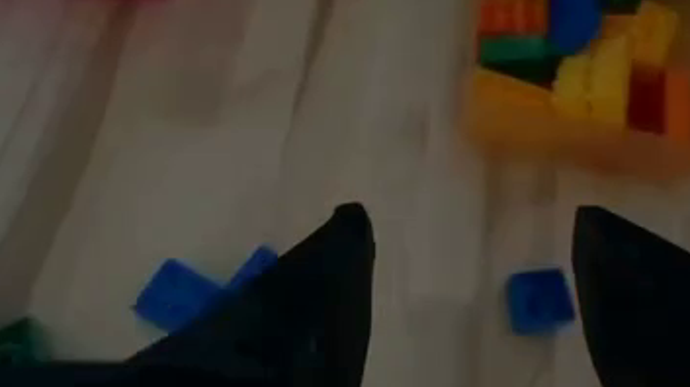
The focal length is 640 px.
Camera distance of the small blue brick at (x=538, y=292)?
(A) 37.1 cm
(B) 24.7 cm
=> A
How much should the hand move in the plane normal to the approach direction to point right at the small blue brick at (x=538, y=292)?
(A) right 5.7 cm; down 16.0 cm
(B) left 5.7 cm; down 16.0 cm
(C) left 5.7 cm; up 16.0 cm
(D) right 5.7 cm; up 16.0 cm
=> A
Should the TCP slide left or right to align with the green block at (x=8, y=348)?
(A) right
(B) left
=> B
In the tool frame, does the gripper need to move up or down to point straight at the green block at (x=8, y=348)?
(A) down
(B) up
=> A
